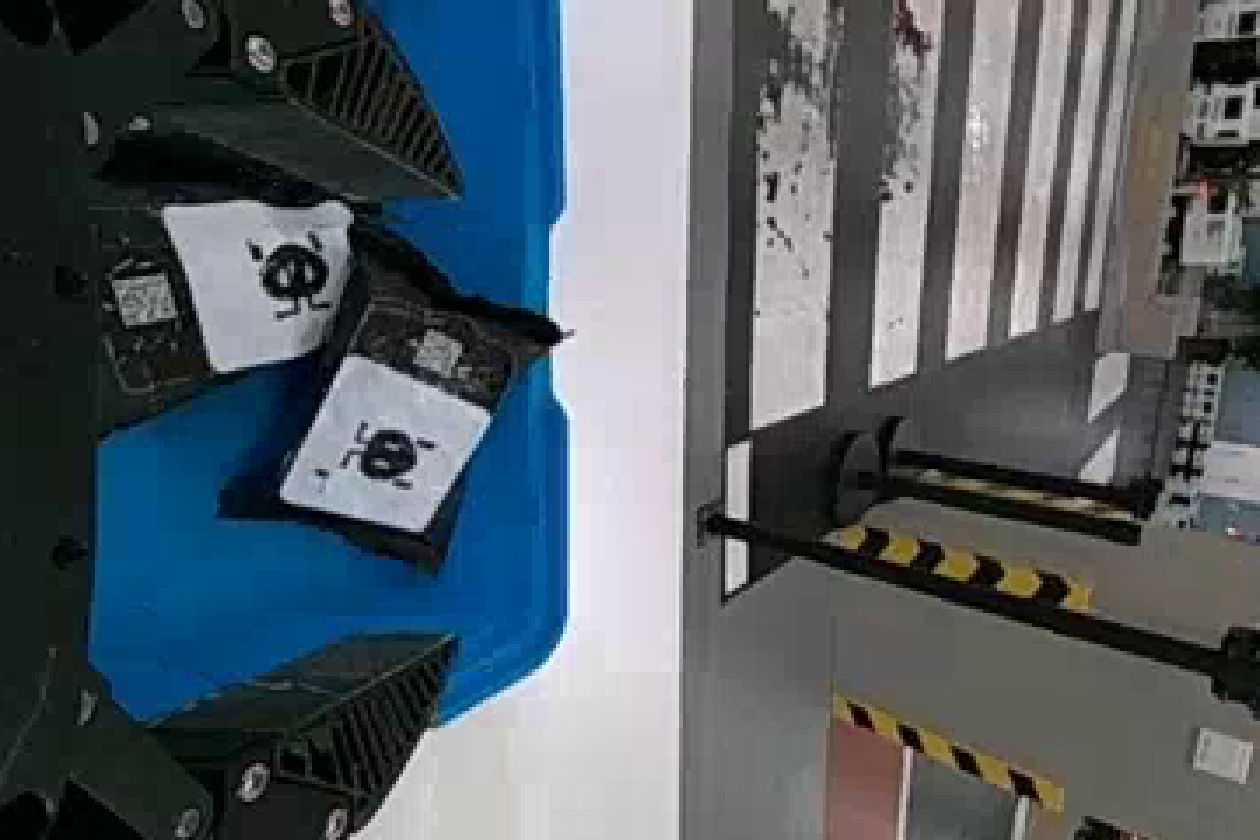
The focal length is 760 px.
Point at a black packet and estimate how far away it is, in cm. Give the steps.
Pixel: (428, 355)
Endpoints: (336, 531), (453, 292)
Size in the image = √((453 − 336)² + (531 − 292)²) = 266 px
Real size ≈ 10.7 cm
Distance = focal length × real size ÷ size in the image = 760 × 10.7 ÷ 266 = 30.6 cm
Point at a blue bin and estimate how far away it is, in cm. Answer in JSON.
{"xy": [222, 596], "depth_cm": 30.1}
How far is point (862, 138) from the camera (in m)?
2.27
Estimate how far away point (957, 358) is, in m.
3.30
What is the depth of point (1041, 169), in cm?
390.9
